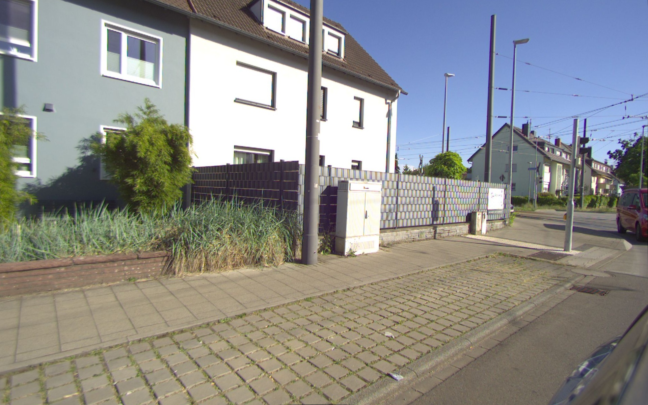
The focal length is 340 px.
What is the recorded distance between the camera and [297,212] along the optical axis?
22.3 feet

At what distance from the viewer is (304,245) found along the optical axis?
6292mm

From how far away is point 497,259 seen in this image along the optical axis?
7.64 meters

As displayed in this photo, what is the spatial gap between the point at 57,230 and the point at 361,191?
5307 millimetres

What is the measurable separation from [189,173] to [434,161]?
45.0 feet

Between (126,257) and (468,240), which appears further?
(468,240)

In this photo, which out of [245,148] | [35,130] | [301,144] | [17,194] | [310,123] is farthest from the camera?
[301,144]

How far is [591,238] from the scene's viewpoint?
11.2 metres

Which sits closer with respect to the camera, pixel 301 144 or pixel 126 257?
pixel 126 257

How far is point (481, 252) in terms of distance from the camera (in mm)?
8340

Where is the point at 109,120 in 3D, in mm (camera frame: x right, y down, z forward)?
(-6066, -2169, 9673)

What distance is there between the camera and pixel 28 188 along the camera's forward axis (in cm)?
860

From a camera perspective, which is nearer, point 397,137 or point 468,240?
point 468,240

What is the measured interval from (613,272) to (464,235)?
433cm

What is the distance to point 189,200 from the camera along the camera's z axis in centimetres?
1113

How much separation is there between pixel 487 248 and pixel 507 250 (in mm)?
587

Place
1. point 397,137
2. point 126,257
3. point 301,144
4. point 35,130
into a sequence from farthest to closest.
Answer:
point 397,137, point 301,144, point 35,130, point 126,257

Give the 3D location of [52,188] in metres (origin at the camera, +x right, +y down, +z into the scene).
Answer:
(-7.11, -0.25, 8.92)

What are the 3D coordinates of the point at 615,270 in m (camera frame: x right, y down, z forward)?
(6.17, 1.44, 6.98)

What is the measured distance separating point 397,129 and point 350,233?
12266 millimetres

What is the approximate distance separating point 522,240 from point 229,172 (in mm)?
9017

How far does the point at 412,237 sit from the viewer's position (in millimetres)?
9463

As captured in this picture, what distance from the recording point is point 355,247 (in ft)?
23.8
